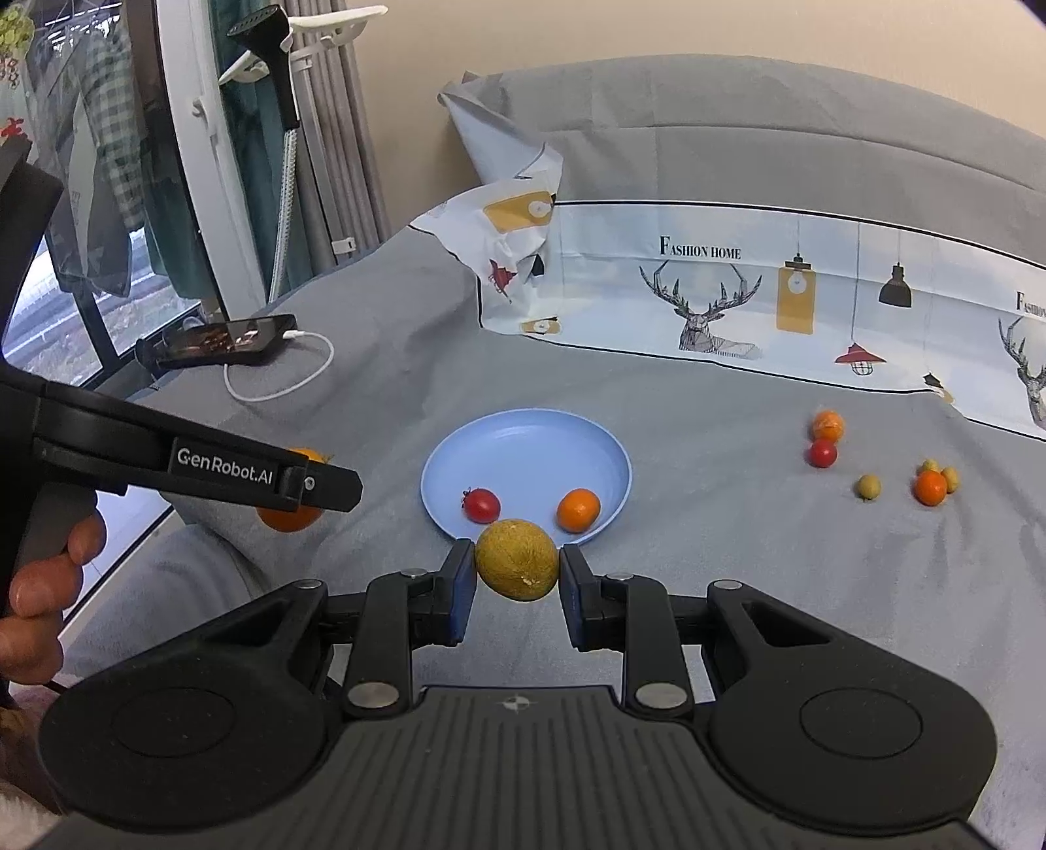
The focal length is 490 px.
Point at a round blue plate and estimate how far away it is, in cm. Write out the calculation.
Pixel: (531, 456)
Edges: (423, 468), (631, 483)
Size in the image = √((631 − 423)² + (483 − 468)²) = 209 px
Real size ≈ 19.8 cm
Distance from the camera = focal length × real size ÷ size in the image = 490 × 19.8 ÷ 209 = 46.4 cm
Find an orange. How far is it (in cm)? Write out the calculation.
Pixel: (579, 509)
Edges: (565, 530), (590, 491)
Size in the image = √((590 − 565)² + (530 − 491)²) = 46 px
Real size ≈ 3.9 cm
Distance from the camera = focal length × real size ÷ size in the image = 490 × 3.9 ÷ 46 = 41.5 cm
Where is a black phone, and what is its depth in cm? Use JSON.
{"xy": [245, 340], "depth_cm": 42.0}
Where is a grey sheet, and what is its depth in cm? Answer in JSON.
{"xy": [390, 317], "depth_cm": 53.3}
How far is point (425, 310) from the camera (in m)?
0.58
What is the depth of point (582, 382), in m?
0.61
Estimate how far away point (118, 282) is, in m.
1.00
